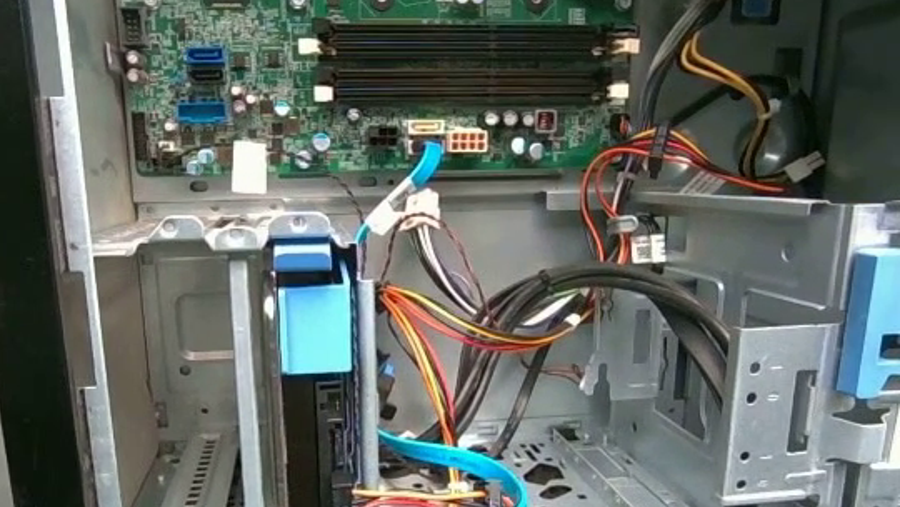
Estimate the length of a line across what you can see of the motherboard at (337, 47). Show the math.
True size ~ 23.9 cm
Edge pixels: (120, 47), (632, 47)
Apparent size = 632 - 120 = 512 px
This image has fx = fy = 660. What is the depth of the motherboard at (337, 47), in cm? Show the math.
Depth = focal length * true size / apparent size = 660 * 23.9 / 512 = 30.8 cm
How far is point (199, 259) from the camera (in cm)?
34.1
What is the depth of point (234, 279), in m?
0.194
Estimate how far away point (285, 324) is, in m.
0.194
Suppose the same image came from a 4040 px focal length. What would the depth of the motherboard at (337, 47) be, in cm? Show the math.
Depth = focal length * true size / apparent size = 4040 * 23.9 / 512 = 188.6 cm
